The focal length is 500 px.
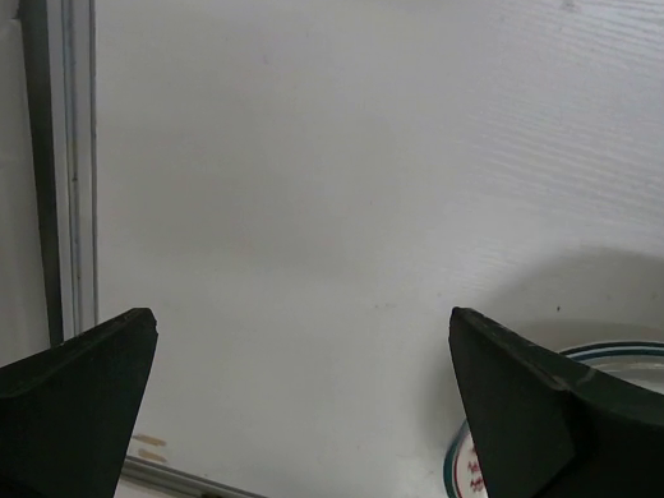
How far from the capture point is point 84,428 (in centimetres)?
10.5

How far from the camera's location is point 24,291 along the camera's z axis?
0.42 m

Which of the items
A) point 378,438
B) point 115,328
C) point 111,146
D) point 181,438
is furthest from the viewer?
point 181,438

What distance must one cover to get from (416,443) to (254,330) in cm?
14.7

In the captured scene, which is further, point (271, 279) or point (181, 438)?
point (181, 438)

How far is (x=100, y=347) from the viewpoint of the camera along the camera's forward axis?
0.371ft

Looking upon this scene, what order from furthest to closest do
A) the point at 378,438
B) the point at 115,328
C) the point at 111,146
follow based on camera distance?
the point at 378,438, the point at 111,146, the point at 115,328

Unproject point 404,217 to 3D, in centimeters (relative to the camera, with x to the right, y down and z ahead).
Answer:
(4.3, -1.8, 29.9)

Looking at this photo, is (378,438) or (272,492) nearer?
(378,438)

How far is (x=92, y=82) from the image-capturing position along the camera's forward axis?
0.983 ft

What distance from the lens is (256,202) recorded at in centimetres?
31.1

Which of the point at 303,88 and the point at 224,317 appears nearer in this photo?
the point at 303,88

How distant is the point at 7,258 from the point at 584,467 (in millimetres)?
437

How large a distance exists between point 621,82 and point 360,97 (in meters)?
0.13

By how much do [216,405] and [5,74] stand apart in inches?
11.15

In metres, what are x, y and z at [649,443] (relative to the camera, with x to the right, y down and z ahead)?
(0.039, 0.024, 0.061)

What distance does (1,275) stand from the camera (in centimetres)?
38.9

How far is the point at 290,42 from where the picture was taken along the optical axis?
10.64 inches

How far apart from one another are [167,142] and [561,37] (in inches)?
8.80

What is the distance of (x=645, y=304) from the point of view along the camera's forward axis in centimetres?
29.5

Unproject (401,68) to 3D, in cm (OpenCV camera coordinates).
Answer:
(3.6, -9.5, 26.6)

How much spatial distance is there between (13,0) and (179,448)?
1.163 feet

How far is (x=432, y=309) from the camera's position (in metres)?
0.32
